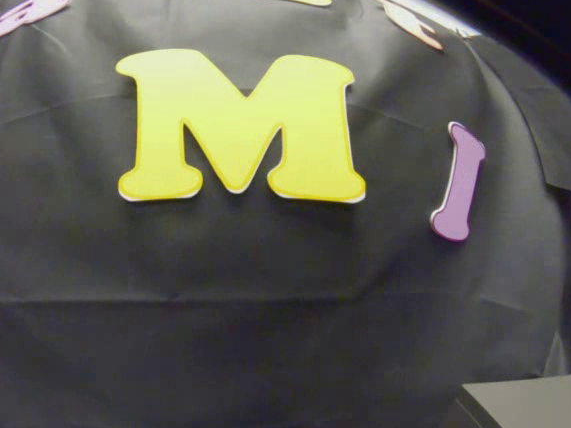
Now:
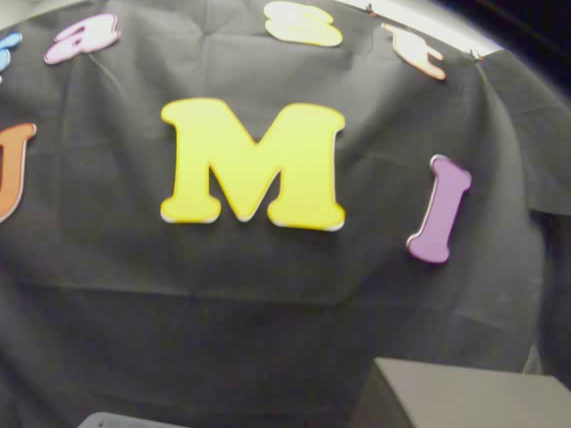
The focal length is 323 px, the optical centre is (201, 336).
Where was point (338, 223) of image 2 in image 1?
[358, 194]
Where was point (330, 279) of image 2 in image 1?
[347, 266]
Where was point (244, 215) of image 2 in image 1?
[236, 186]
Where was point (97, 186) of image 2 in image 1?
[34, 164]
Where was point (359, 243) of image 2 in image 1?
[378, 221]
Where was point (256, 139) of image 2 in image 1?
[245, 91]
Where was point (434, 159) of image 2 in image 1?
[451, 125]
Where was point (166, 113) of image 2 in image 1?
[122, 66]
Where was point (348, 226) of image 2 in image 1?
[368, 199]
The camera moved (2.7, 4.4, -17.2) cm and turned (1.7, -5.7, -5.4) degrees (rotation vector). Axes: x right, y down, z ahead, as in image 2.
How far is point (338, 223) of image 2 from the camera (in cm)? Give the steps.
Match in image 1: (358, 194)
Lens distortion: too large to triangulate
Estimated depth ≈ 56.8 cm
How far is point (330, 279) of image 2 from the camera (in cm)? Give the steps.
Match in image 1: (347, 266)
Lens distortion: too large to triangulate
Estimated depth ≈ 62.5 cm
